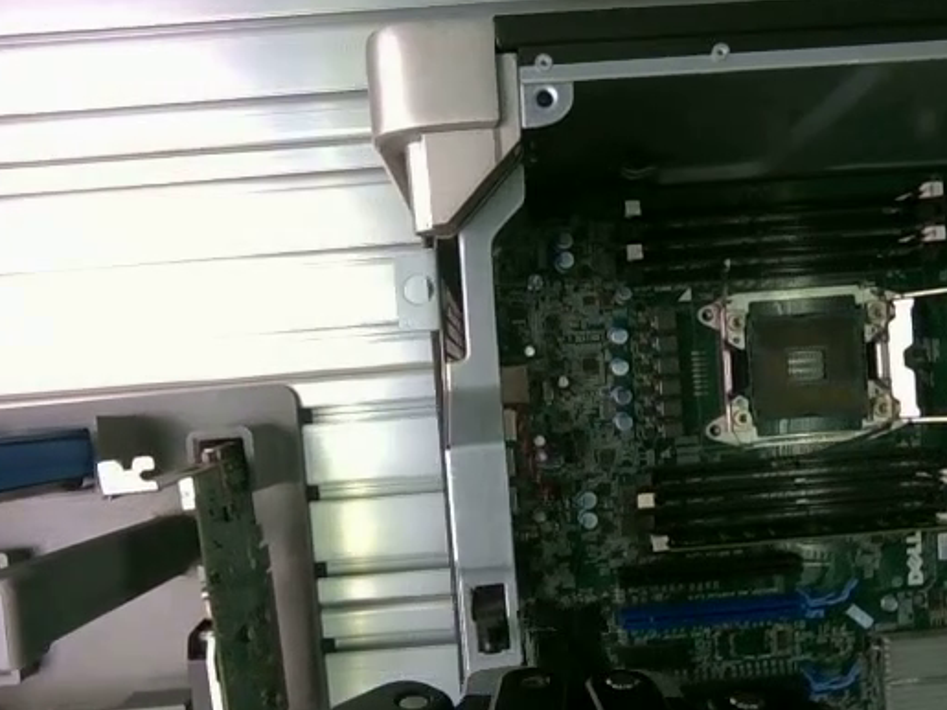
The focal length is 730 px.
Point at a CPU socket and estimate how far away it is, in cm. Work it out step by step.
Pixel: (804, 350)
Edges: (721, 370), (885, 358)
Apparent size = sqrt((885 - 721)**2 + (370 - 358)**2) = 164 px
Physical size ~ 8.0 cm
Distance from the camera = focal length * physical size / apparent size = 730 * 8.0 / 164 = 35.6 cm
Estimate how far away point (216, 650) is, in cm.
28.9
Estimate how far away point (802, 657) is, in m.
0.358
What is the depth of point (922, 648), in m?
0.354
